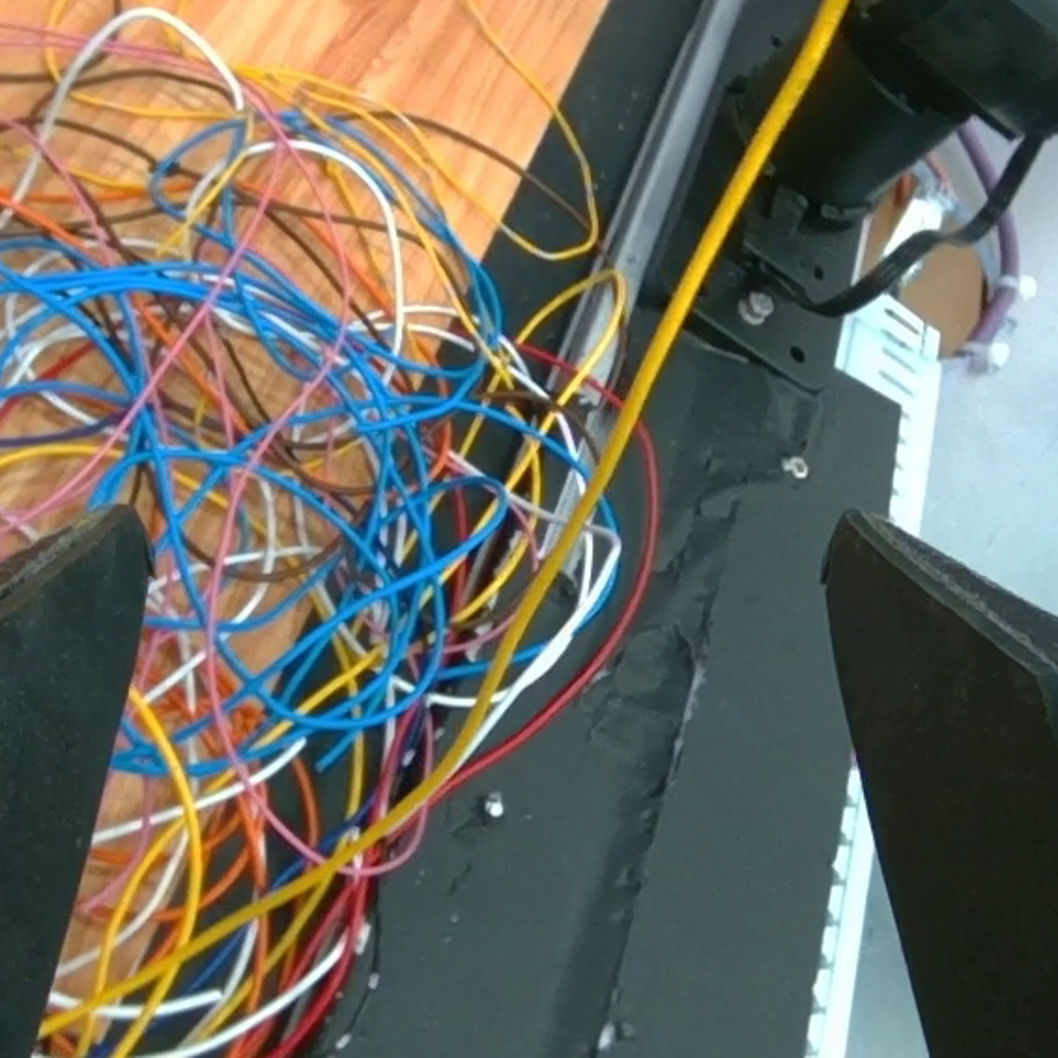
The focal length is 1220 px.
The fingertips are 13.8 cm off the tabletop.
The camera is 26.2 cm above the tabletop.
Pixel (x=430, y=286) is 0.0 cm above the tabletop.
